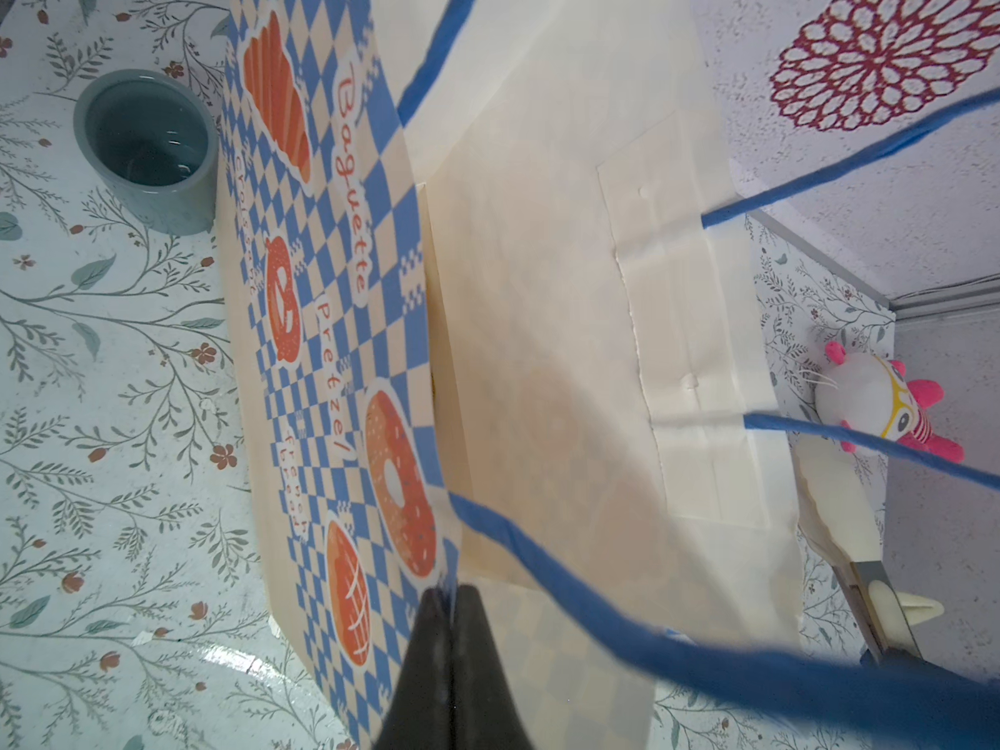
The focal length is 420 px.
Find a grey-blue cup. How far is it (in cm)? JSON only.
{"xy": [145, 134], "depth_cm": 30.5}
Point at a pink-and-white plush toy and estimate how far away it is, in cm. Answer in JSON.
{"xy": [866, 399], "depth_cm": 52.2}
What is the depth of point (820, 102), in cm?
46.8
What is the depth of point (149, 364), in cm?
31.8
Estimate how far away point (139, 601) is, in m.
0.302
